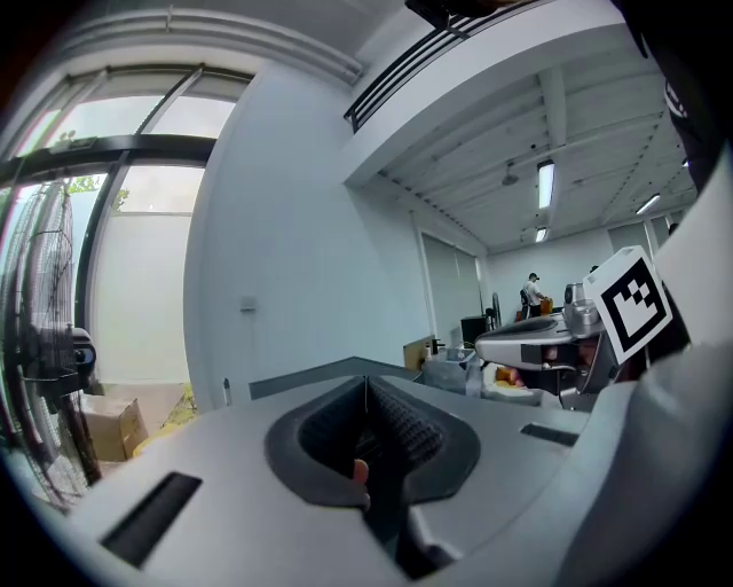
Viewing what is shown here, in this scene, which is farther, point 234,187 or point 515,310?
point 515,310

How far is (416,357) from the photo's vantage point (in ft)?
6.13

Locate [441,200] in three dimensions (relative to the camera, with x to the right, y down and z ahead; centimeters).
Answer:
(125.7, -147.3, 252.4)

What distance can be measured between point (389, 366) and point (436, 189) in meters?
2.54

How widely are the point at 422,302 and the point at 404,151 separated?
5.898ft

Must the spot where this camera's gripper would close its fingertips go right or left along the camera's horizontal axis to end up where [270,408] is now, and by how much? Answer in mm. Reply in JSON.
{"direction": "left", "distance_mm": 51}

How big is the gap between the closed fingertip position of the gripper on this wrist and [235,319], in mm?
1143

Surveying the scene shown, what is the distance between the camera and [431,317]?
2.23 metres

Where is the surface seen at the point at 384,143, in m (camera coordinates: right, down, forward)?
(0.164, -1.218, 1.193)

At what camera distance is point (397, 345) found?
1758mm

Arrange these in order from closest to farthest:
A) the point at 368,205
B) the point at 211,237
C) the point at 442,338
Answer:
the point at 211,237
the point at 368,205
the point at 442,338

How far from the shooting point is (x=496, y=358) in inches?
5.60

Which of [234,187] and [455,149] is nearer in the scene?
[234,187]

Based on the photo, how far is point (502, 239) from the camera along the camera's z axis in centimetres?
427.0

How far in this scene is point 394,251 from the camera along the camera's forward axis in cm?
199.6

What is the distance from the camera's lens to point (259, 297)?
3.388 feet

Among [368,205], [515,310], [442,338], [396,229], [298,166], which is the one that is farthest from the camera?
[515,310]

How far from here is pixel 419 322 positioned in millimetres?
2083

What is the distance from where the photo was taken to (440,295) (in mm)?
2794

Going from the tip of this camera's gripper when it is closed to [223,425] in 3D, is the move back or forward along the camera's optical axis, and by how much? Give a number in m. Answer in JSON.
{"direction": "back", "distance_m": 0.063}

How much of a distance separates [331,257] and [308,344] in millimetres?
721

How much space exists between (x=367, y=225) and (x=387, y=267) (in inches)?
19.82

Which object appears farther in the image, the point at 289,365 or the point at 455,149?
the point at 455,149

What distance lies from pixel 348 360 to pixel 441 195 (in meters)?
2.70

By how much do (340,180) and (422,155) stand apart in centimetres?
96.5

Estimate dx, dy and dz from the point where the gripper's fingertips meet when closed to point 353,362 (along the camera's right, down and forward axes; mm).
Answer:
(-72, 360, 831)

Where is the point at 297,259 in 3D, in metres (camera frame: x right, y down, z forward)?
(-0.501, -0.227, 1.237)
